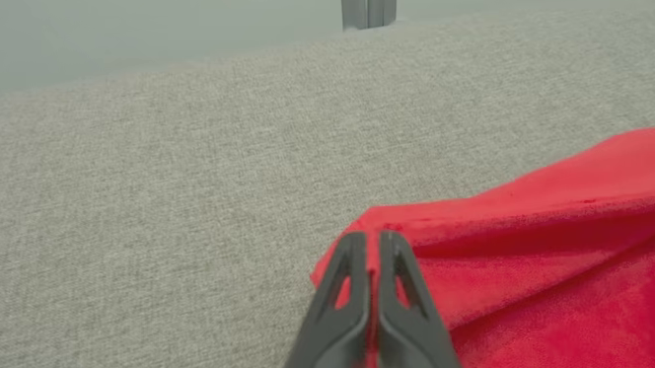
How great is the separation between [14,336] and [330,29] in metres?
0.55

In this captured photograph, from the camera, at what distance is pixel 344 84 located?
0.902 ft

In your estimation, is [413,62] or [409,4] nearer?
[413,62]

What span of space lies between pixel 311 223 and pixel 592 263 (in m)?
0.10

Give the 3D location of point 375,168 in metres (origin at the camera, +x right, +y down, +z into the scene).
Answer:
(0.021, -0.007, 0.211)

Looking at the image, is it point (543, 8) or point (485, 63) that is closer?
point (485, 63)

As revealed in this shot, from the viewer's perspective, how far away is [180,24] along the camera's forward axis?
599mm

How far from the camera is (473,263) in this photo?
147mm

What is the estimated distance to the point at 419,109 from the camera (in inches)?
9.69

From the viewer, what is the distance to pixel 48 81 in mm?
603

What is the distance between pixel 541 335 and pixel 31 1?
0.61m

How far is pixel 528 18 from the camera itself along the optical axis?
1.086 ft

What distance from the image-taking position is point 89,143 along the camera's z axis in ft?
0.81

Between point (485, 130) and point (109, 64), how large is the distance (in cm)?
52.2

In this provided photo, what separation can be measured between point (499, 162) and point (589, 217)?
0.199ft

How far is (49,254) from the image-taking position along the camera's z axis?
19.0cm

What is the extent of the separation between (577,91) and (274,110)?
157 millimetres

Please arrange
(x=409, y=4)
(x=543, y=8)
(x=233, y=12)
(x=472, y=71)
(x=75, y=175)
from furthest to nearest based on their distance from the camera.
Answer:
(x=409, y=4) → (x=233, y=12) → (x=543, y=8) → (x=472, y=71) → (x=75, y=175)

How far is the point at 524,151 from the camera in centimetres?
21.2

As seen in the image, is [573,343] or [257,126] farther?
[257,126]

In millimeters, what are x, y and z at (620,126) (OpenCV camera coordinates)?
(137, -27, 220)

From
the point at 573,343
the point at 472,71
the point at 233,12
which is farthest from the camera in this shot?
the point at 233,12

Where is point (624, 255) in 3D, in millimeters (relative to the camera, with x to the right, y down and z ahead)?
(101, 24, 156)
